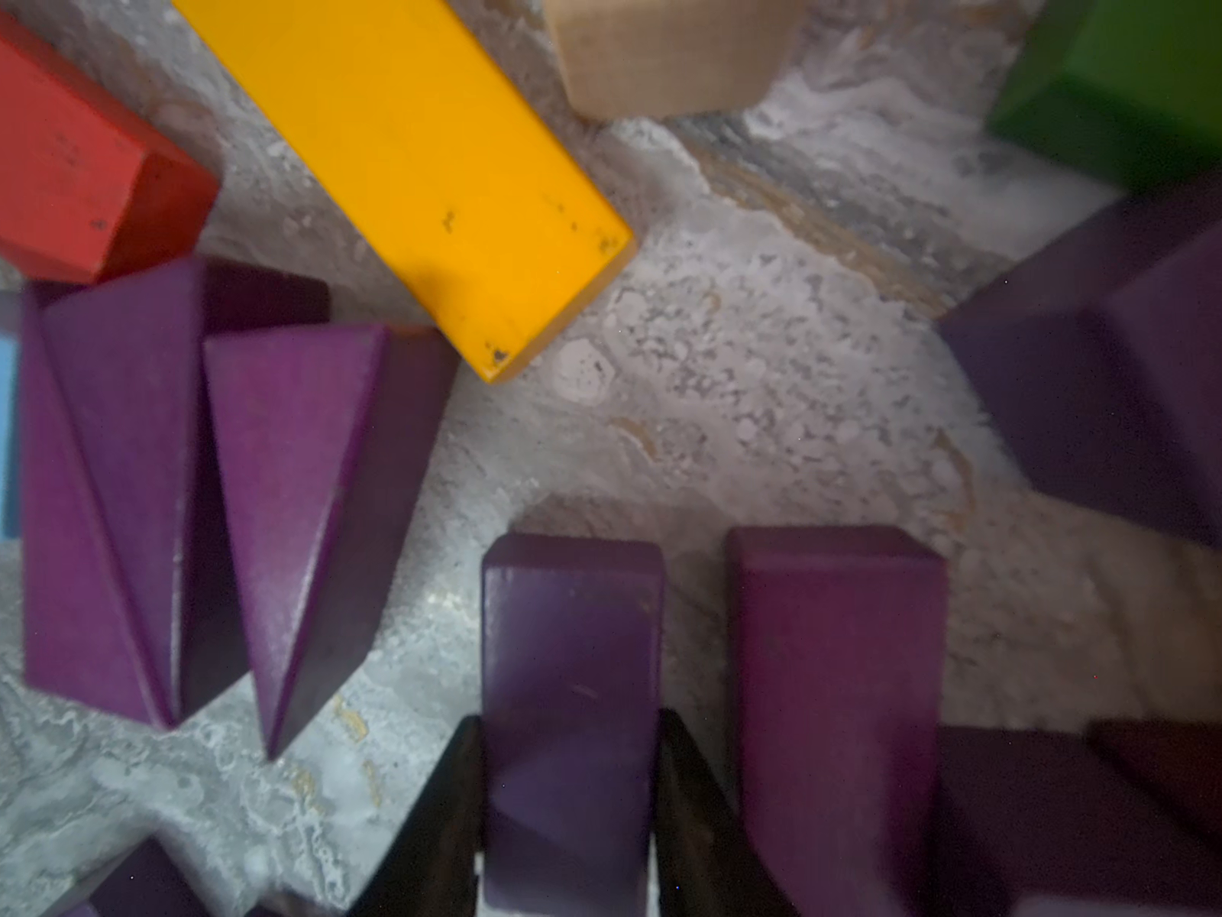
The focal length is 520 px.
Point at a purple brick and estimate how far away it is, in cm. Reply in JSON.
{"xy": [573, 594], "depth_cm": 8.0}
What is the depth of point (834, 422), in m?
0.085
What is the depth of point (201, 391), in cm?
6.9
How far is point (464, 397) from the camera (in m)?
0.094
